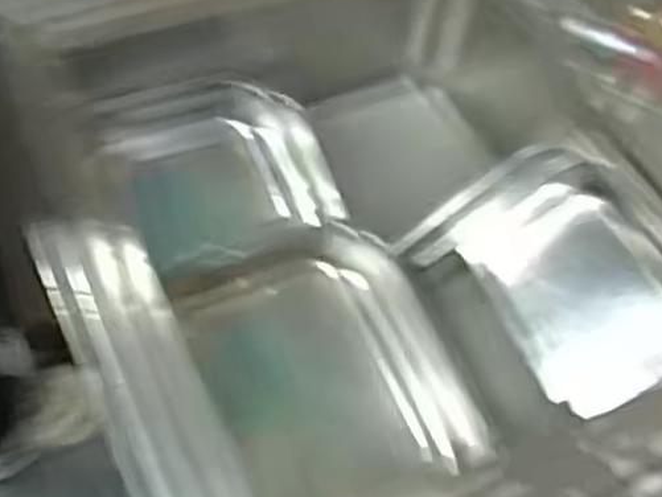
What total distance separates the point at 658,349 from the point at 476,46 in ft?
1.402

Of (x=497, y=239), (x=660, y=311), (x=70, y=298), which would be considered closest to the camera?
(x=70, y=298)

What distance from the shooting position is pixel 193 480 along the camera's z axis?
65.5cm

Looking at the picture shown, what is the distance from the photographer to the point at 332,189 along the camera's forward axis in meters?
1.022

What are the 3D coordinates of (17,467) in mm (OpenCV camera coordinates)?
(-467, 326, 1341)

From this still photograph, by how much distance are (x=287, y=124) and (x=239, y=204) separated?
10.9 cm

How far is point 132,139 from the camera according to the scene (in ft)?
3.412

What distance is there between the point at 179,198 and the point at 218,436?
0.438 meters

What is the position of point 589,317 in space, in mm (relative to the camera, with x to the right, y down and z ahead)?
(264, 71, 939)

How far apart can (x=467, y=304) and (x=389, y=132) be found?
284mm

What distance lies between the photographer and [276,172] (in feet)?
3.443

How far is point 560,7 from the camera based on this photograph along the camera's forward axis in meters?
0.901

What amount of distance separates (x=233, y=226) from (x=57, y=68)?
0.278m

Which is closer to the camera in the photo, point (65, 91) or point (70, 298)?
point (70, 298)

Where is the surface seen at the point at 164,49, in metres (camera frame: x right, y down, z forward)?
(-0.189, -0.225, 1.018)

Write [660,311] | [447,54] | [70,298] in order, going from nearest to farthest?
[70,298] → [660,311] → [447,54]

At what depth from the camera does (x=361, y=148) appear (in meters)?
1.169

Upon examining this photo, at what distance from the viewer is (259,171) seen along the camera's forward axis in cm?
105.4

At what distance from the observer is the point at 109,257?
29.53 inches

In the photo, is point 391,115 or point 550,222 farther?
point 391,115

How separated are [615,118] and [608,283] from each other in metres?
0.169

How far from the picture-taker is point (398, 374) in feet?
3.019

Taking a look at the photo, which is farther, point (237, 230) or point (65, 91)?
point (237, 230)
